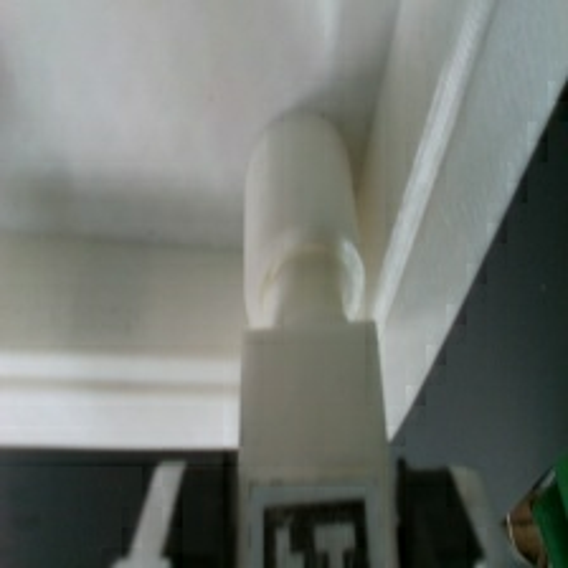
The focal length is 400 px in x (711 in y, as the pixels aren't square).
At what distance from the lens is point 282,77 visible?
110 mm

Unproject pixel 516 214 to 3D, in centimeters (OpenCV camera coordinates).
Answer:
(8.3, -1.3, 14.6)

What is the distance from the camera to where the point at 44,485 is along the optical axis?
20.9 centimetres

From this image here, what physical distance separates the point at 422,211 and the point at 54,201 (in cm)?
10.7

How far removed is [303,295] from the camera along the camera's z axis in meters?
0.083

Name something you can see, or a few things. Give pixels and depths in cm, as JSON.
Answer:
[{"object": "leg", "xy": [318, 280], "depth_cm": 8.6}]

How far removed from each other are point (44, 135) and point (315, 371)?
87 mm

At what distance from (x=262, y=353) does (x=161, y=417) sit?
0.065 meters

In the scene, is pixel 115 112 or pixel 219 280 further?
pixel 219 280

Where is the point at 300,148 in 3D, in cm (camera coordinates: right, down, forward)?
(0.3, -2.0, 11.1)

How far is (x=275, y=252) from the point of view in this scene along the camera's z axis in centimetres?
10.1

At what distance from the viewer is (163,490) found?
0.078 meters

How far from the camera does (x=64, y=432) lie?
5.00 inches

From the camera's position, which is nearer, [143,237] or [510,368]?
[143,237]

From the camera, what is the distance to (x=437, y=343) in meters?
0.128

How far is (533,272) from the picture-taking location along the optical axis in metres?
0.163

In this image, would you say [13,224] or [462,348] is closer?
[13,224]

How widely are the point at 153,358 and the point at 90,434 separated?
0.030 m
